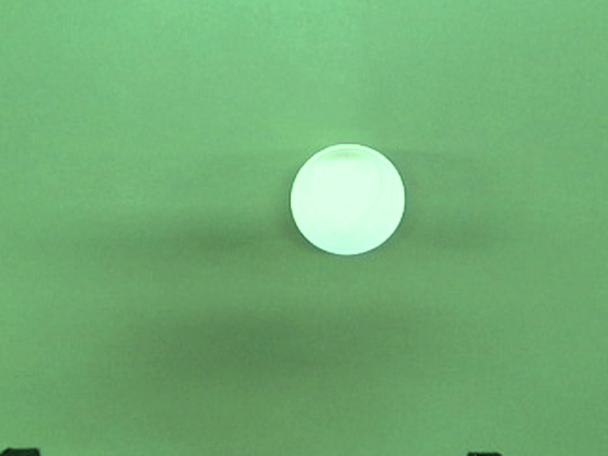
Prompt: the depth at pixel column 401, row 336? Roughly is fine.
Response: 24 inches.

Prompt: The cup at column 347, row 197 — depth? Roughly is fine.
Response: 22 inches.

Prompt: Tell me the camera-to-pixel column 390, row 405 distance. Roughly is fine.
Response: 24 inches.

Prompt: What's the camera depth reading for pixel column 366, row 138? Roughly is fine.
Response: 22 inches.

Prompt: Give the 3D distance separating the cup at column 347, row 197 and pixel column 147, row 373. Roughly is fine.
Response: 9 inches.

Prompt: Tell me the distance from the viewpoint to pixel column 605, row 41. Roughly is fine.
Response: 22 inches.

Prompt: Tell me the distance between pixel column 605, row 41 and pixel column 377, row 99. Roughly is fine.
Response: 7 inches.

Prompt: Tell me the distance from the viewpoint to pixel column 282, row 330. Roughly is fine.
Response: 23 inches.

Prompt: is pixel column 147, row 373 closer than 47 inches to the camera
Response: Yes.

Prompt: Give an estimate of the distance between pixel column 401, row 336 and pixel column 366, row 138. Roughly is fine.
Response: 7 inches.

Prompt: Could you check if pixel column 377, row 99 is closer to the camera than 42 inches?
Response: Yes.

